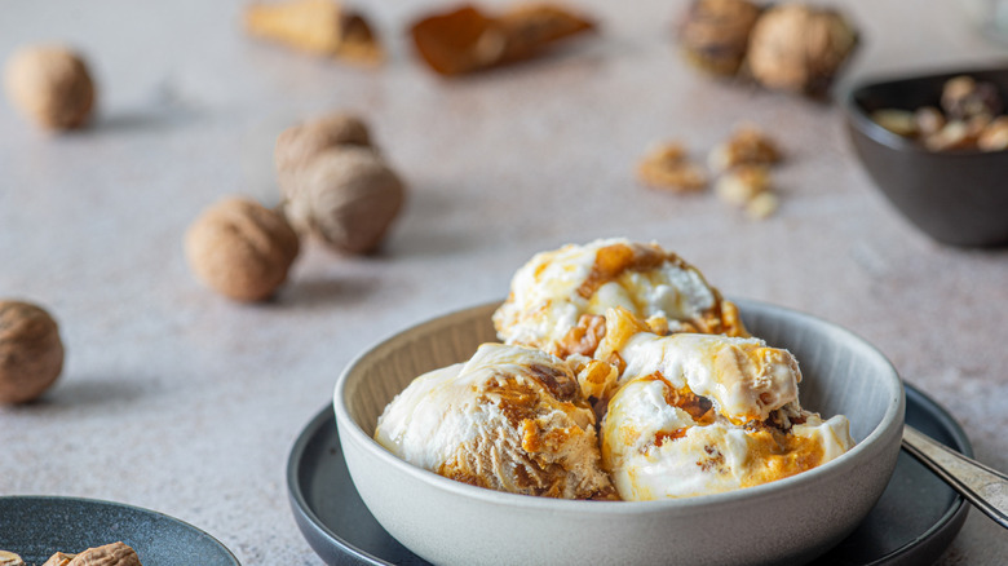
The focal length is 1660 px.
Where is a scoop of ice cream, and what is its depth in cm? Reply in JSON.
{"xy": [602, 284], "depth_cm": 37.4}
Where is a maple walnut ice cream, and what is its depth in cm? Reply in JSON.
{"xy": [631, 383], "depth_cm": 34.7}
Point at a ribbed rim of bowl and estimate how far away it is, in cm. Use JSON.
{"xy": [632, 507], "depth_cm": 32.0}
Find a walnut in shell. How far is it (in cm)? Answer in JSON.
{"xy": [345, 198], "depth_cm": 56.6}
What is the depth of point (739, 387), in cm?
33.7
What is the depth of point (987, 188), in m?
0.517
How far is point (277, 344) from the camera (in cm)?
51.5
